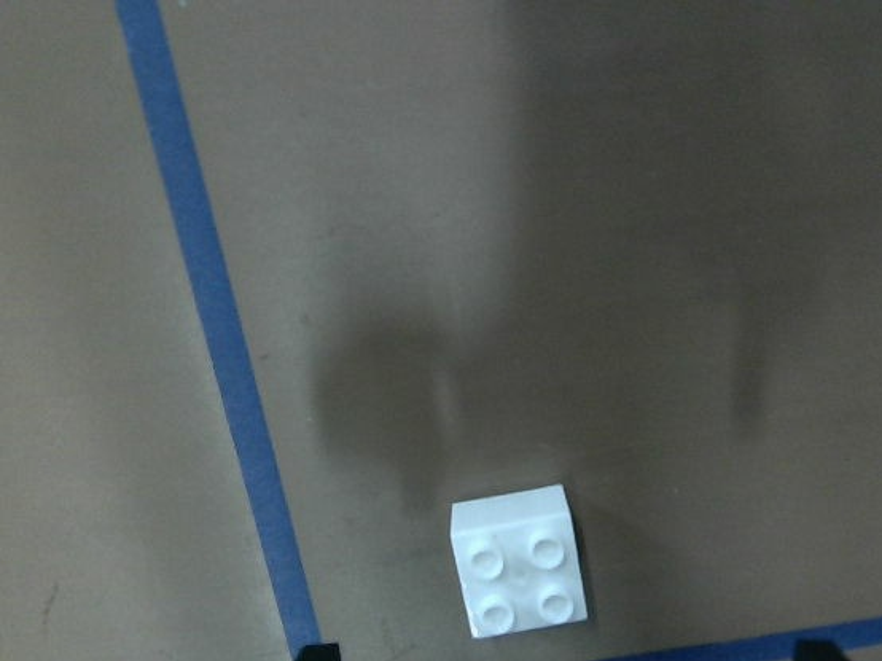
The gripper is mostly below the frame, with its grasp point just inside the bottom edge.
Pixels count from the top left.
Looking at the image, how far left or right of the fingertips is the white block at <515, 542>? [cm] left: 1.2
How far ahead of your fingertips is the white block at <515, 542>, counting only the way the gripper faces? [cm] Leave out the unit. 3.4
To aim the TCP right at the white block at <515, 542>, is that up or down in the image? up
